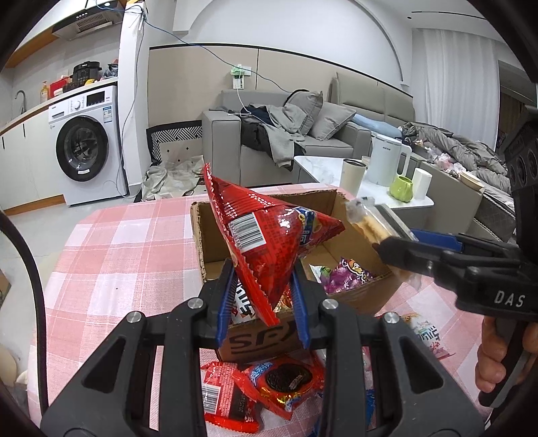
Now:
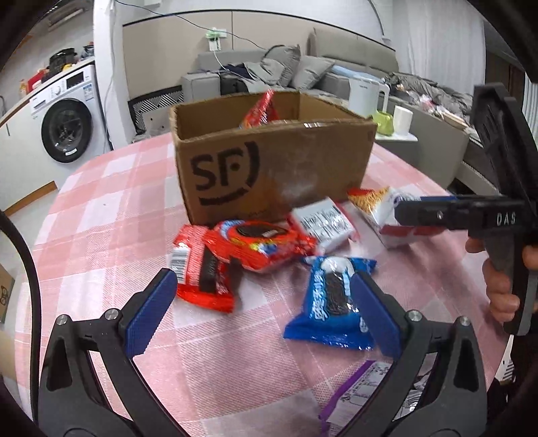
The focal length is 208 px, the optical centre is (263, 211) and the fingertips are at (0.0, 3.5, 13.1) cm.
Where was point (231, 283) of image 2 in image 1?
[256, 411]
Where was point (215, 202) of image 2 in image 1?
[246, 351]
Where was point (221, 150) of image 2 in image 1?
[262, 330]
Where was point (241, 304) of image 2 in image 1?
[263, 425]
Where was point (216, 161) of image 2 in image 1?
[254, 336]
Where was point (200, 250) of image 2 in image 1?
[230, 389]
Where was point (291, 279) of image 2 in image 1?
[307, 406]
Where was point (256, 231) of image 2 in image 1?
[283, 381]
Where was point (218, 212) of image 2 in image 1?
[247, 355]
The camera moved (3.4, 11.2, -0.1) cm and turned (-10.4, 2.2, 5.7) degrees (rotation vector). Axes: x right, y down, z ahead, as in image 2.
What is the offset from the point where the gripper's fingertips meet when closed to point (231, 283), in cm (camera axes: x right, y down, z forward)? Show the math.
In image 1: (256, 411)
Lens distortion: too large to triangulate
Estimated depth ≈ 17.2 cm
Right of the camera ≈ -2.7 cm
Down from the camera ≈ 6.3 cm
From the fingertips = (right, down, depth) − fingertips = (-2.7, 6.3, 17.2) − (0.0, 3.5, 13.1) = (-2.7, 2.8, 4.1) cm
Is that point where the fingertips would close? no
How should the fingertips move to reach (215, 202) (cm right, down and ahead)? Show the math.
In image 1: (246, 351)
Lens distortion: too large to triangulate
Estimated depth ≈ 18.6 cm
Right of the camera = (x − centre x) × depth / focal length = (215 − 263) × 18.6 / 208 = -4.3 cm
Down from the camera = (y − centre y) × depth / focal length = (202 − 211) × 18.6 / 208 = -0.8 cm
From the fingertips = (right, down, depth) − fingertips = (-4.3, -0.8, 18.6) − (0.0, 3.5, 13.1) = (-4.3, -4.3, 5.5) cm
Is that point where the fingertips would close? no
